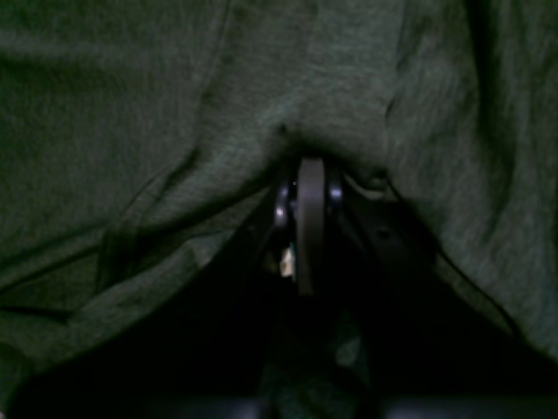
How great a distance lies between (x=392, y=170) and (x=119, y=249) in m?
0.113

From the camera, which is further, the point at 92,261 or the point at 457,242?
the point at 92,261

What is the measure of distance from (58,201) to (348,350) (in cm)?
13.3

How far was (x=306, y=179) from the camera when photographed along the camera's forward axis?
0.097m

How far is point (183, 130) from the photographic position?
0.124m

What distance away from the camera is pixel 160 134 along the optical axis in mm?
129

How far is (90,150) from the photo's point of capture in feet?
0.451

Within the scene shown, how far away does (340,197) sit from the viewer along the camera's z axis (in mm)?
94

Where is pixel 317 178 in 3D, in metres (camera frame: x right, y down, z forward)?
(0.012, -0.010, 0.097)

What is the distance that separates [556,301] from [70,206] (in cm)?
19.0

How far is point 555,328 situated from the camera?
9.7cm

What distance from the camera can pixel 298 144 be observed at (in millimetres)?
112

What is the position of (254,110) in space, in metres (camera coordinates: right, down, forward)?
(-0.008, -0.036, 0.117)

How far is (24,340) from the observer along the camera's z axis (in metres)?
0.156

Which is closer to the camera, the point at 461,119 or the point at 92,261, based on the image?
the point at 461,119

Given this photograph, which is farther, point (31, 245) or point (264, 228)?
point (31, 245)

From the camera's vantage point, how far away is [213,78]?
11.7 cm

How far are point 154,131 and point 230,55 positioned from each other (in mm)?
42

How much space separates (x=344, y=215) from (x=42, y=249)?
0.452ft

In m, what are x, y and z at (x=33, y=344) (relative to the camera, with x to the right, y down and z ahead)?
(-0.109, 0.060, 0.155)

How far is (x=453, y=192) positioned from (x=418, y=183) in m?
0.012
